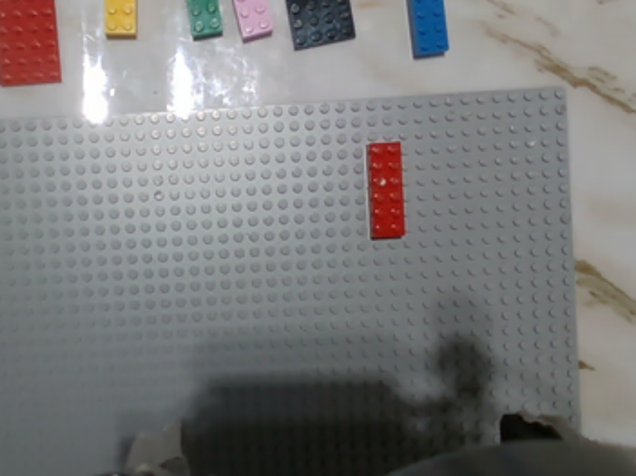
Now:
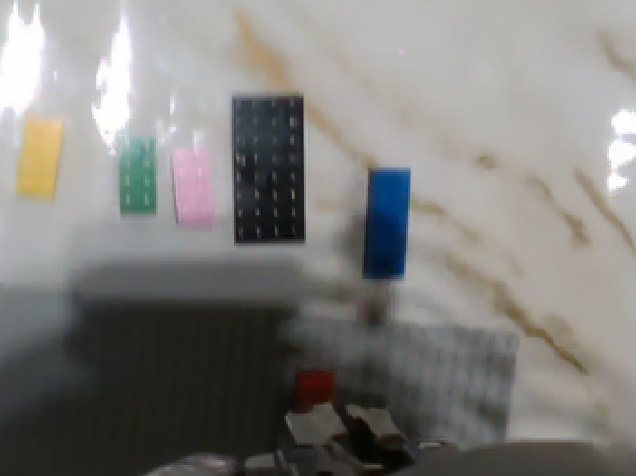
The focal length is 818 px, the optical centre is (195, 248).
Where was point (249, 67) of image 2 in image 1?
out of view
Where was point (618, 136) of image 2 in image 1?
out of view
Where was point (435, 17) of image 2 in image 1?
out of view
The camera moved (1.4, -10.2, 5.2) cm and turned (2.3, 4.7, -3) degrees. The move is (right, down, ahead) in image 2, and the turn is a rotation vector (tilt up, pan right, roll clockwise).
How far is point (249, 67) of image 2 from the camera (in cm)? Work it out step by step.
In image 1: out of view, so can't triangulate
Estimated depth: about 35.9 cm
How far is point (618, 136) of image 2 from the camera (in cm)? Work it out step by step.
In image 1: out of view, so can't triangulate
Estimated depth: about 38.0 cm
